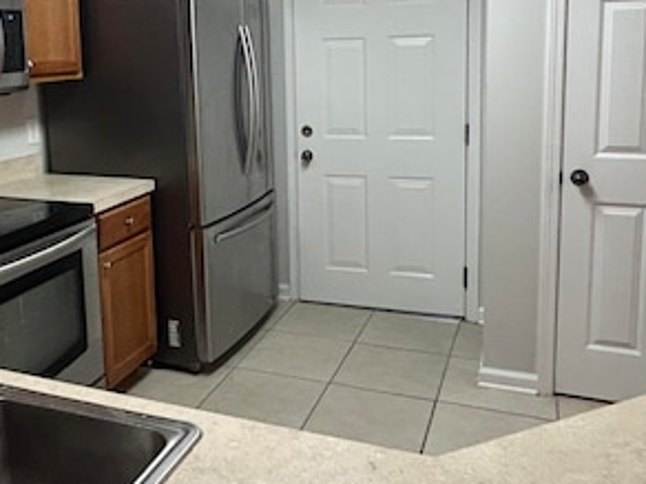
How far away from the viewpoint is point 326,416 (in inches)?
112

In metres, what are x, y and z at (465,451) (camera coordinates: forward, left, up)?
(0.96, -0.17, -0.26)

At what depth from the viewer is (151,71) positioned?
2754 millimetres

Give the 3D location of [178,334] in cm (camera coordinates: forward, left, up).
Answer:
(308, 66, -40)

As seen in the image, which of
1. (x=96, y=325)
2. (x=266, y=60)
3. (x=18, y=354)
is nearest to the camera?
(x=18, y=354)

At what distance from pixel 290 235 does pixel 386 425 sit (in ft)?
4.58

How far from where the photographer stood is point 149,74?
2759 millimetres

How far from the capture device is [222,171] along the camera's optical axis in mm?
3031

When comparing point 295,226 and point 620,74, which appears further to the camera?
point 295,226

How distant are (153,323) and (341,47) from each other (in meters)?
1.69

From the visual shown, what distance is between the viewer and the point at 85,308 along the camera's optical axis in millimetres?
2489

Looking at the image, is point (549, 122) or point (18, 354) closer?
point (18, 354)

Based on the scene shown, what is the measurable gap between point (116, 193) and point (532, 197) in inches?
65.2

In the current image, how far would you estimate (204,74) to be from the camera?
2.80 metres

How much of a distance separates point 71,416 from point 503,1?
2275 mm

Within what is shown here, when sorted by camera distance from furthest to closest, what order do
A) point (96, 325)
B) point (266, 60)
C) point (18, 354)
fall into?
1. point (266, 60)
2. point (96, 325)
3. point (18, 354)

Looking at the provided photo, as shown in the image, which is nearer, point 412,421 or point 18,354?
point 18,354

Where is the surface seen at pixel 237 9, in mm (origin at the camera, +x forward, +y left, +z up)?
(3027, 395, 1074)

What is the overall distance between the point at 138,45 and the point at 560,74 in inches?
66.3

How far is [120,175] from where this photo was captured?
9.69 feet

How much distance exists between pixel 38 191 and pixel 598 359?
2351 millimetres

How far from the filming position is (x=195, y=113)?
9.12 ft

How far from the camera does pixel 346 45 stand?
3.52 m
